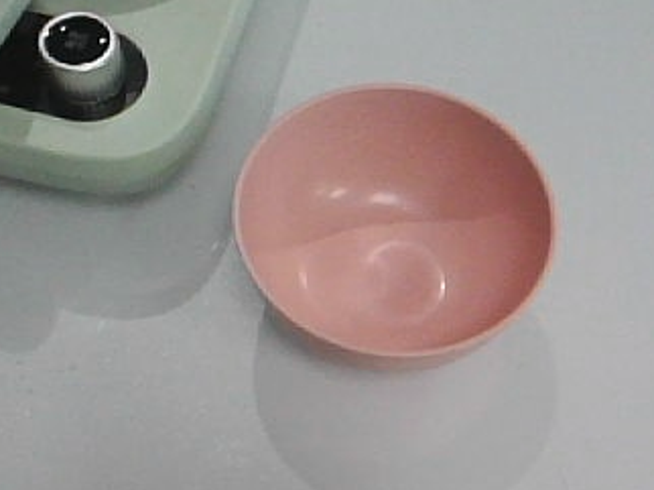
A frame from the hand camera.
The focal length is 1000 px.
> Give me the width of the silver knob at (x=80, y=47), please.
It measures about 32mm.
